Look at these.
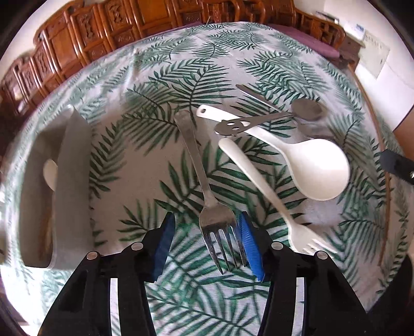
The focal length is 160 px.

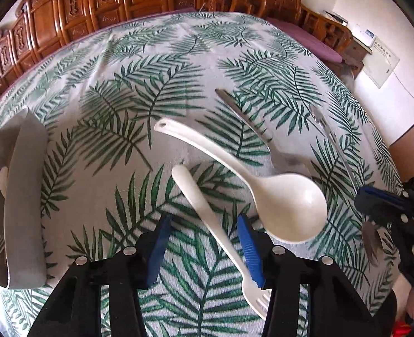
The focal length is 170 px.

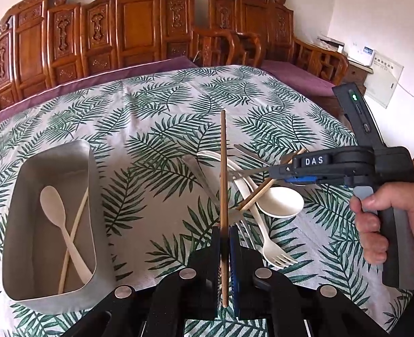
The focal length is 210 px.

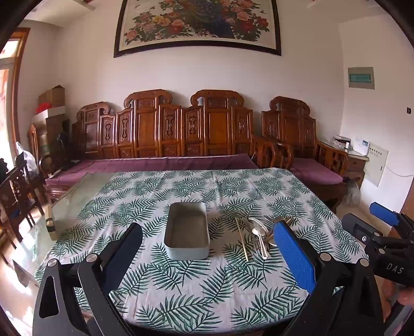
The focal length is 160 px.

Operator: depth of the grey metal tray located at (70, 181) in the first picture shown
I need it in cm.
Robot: Close to 11.7 cm.
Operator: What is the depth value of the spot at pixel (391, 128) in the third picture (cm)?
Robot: Somewhere near 118.9 cm.
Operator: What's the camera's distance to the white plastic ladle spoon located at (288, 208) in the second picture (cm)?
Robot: It's 12.4 cm away.
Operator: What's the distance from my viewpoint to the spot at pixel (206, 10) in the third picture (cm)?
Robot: Approximately 108.2 cm.
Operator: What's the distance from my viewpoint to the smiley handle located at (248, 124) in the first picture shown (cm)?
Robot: Depth: 13.2 cm.
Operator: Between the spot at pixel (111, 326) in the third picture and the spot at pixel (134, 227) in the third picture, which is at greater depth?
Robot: The spot at pixel (134, 227) in the third picture sits farther back.
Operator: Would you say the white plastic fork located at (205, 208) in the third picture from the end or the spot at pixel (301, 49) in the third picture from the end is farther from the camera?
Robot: It's the spot at pixel (301, 49) in the third picture from the end.
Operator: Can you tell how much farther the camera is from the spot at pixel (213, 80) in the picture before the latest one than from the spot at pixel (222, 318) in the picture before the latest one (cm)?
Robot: Close to 42.6 cm.
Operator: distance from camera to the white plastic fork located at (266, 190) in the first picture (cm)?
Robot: I'd say 12.8 cm.
